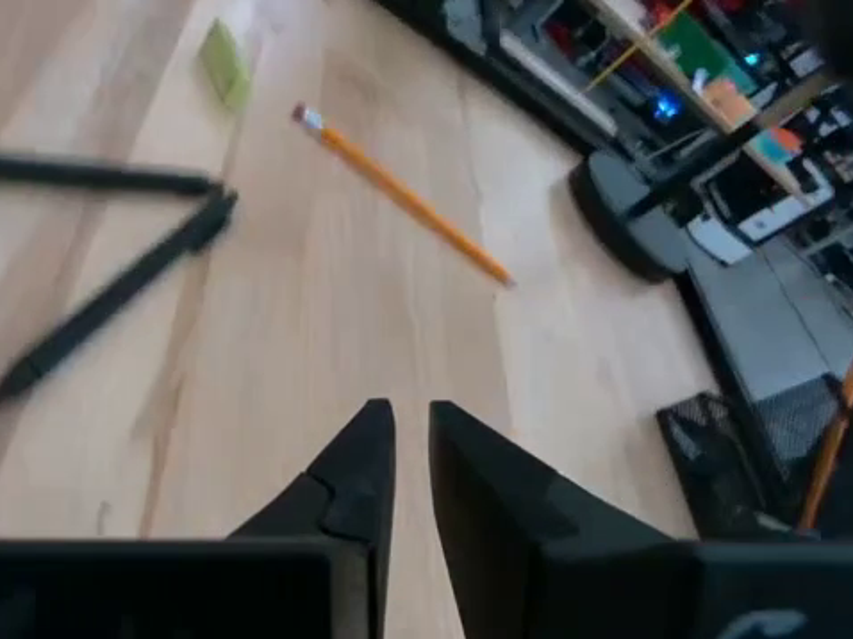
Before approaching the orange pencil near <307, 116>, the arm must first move 1.5 inches left and 2.0 inches up.
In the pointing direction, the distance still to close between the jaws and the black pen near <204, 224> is 6.2 inches.
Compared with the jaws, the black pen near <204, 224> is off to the left.
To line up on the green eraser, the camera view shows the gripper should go up.
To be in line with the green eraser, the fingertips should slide 3.3 inches left.
